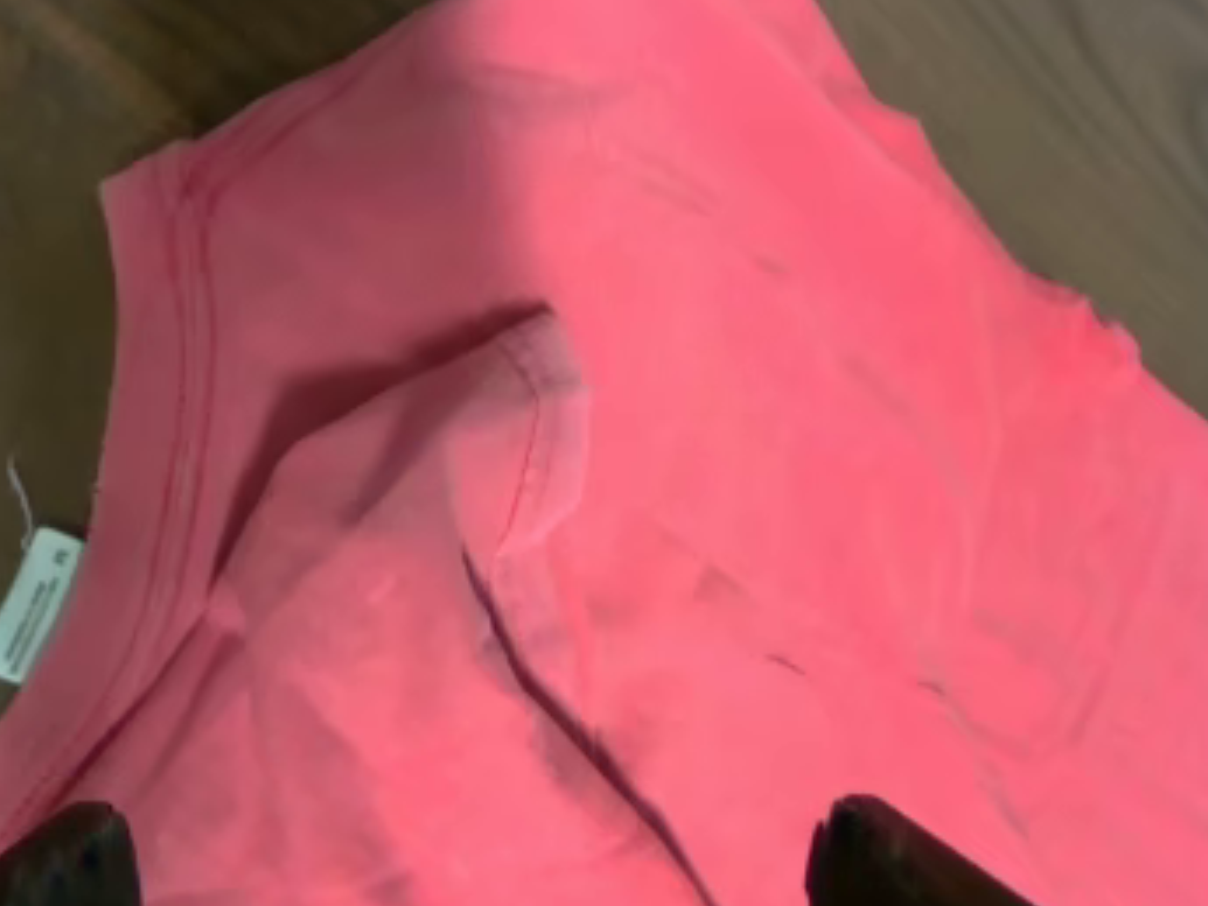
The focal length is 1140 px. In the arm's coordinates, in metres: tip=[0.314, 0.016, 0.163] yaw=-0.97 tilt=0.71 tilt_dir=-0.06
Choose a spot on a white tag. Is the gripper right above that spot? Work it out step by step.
White tag: at (5, 659)
Going straight down, the gripper lands at: (97, 666)
Gap right in the picture ≈ -0.019 m
Gap up in the picture ≈ 0.002 m
Picture right, in the arm's axes = (cos(yaw), sin(yaw)) = (cos(-0.97), sin(-0.97)) = (0.565, -0.825)
Picture up, in the arm's axes = (-sin(yaw), cos(yaw)) = (0.825, 0.565)
Move = gap right × picture right + gap up × picture up = -0.019 × (0.565, -0.825) + 0.002 × (0.825, 0.565) = (-0.009, 0.017) m
New position = tip + move = (0.314, 0.016) + (-0.009, 0.017) = (0.305, 0.033) m
Length of the move = √((-0.009)² + 0.017²) = 0.019 m
Lined up (within 0.02 m)? 0.019 < 0.02, so yes
